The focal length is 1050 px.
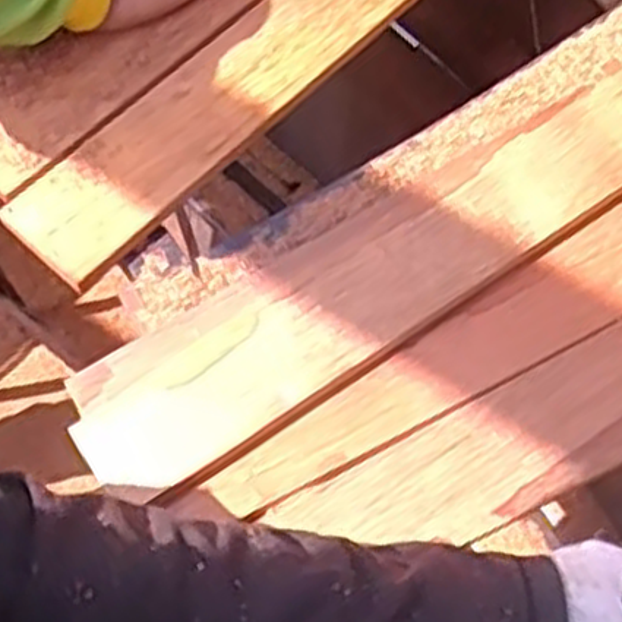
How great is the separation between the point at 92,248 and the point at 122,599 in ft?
0.77

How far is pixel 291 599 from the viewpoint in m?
0.38

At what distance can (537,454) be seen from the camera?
1.602ft

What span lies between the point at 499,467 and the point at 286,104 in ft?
0.78

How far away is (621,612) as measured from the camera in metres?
0.41

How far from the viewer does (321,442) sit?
1.632ft

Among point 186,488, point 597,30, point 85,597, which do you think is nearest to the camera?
point 85,597

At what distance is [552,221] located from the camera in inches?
21.01

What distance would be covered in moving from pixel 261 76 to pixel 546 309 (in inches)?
8.31

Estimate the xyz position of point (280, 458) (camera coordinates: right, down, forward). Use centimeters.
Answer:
(-1.4, 6.9, 49.4)

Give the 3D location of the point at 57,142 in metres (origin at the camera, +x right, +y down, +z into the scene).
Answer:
(-0.140, -0.093, 0.580)

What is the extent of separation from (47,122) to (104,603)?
32.2 cm

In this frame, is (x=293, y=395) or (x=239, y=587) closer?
(x=239, y=587)

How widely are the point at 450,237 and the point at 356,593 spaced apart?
20.5 cm

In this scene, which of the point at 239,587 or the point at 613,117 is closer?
the point at 239,587

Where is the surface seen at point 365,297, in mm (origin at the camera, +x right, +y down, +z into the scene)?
(27, -7, 515)

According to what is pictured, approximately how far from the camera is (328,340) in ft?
1.66

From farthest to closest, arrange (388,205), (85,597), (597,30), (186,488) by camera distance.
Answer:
(597,30), (388,205), (186,488), (85,597)

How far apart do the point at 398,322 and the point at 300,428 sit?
2.73 inches

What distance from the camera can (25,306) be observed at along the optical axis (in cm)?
141.2

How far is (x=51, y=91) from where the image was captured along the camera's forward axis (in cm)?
59.6

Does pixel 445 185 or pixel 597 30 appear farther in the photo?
pixel 597 30

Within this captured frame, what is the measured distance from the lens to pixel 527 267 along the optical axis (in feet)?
1.74
